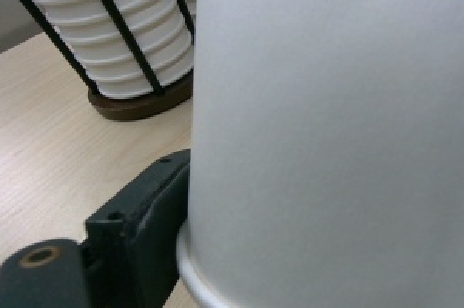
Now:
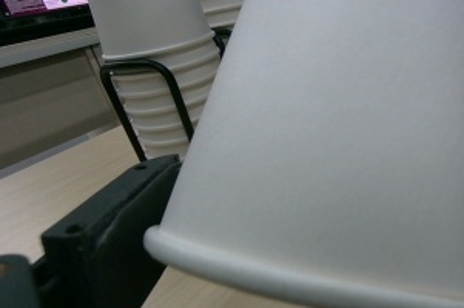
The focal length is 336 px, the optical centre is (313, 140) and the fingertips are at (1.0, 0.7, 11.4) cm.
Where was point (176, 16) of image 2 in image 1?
out of view
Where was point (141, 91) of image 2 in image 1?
out of view
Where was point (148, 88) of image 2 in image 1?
out of view
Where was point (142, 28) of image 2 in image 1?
out of view
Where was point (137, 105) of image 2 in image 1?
[62, 14]
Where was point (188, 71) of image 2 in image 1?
out of view
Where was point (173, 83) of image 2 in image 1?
out of view
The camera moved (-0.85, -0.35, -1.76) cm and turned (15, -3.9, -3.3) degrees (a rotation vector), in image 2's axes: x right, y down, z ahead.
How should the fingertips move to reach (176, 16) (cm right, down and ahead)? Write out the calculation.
Same point in image 1: out of view, so can't triangulate
Depth ≈ 24.1 cm
Right of the camera = (x − centre x) × depth / focal length = (176 − 313) × 24.1 / 336 = -9.8 cm
Down from the camera = (y − centre y) × depth / focal length = (16 − 140) × 24.1 / 336 = -8.9 cm
Offset = (right, down, depth) − fingertips = (-9.8, -8.9, 24.1) − (1.0, 0.7, 11.4) = (-10.8, -9.6, 12.7) cm
If I closed now, would that point be between the fingertips? no
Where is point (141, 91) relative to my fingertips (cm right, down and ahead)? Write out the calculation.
Same point in image 1: out of view, so can't triangulate
Depth ≈ 25.0 cm
Right of the camera = (x − centre x) × depth / focal length = (141 − 313) × 25.0 / 336 = -12.8 cm
Down from the camera = (y − centre y) × depth / focal length = (91 − 140) × 25.0 / 336 = -3.6 cm
Offset = (right, down, depth) − fingertips = (-12.8, -3.6, 25.0) − (1.0, 0.7, 11.4) = (-13.8, -4.3, 13.6) cm
If I closed now, would that point be between the fingertips? no
